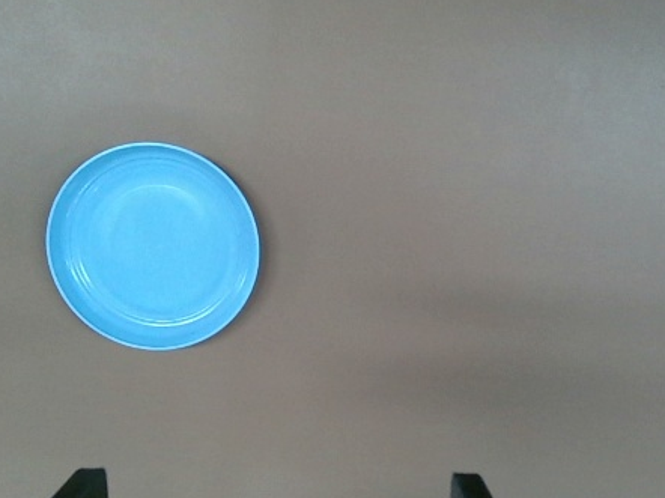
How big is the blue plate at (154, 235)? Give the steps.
Physical size ≈ 19.8 cm
Opposite edges: (47, 246), (258, 246)
Size in pixels = 258 - 47 = 211 px
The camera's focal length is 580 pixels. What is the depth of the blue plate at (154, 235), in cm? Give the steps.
Distance = focal length × physical size / size in pixels = 580 × 19.8 / 211 = 54.4 cm
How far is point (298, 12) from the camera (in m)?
0.528
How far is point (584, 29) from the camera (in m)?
0.541
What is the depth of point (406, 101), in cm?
54.9
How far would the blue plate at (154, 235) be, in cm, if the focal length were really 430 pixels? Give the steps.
Distance = focal length × physical size / size in pixels = 430 × 19.8 / 211 = 40.4 cm
